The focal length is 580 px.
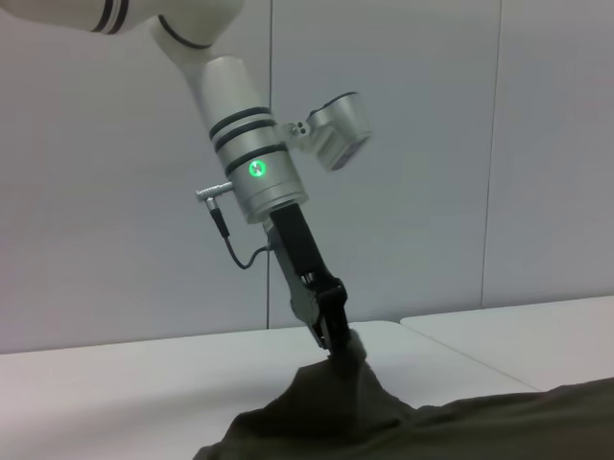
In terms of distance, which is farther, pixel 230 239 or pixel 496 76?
pixel 496 76

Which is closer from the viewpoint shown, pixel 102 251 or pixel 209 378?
pixel 209 378

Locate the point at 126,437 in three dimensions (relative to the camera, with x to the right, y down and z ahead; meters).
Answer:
(-0.164, 0.182, 0.516)

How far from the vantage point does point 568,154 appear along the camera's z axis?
105.4cm

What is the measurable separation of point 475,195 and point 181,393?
1.990 feet

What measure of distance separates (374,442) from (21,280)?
48.9 centimetres

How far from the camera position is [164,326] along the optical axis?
0.80m

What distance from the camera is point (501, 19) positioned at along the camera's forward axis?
0.96 metres

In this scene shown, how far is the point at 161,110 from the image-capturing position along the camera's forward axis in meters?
0.77

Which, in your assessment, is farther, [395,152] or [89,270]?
[395,152]

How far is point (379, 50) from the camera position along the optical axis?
0.88m

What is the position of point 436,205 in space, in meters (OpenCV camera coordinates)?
(0.204, -0.043, 0.964)

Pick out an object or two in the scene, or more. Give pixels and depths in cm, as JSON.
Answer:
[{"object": "pale grey wall", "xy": [413, 145], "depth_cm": 93.1}]

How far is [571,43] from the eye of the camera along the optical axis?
1.02m

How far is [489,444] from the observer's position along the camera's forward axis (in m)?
0.49

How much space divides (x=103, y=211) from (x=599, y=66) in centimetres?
87.8

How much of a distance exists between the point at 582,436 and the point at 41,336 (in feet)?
2.05

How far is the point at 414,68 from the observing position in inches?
35.88
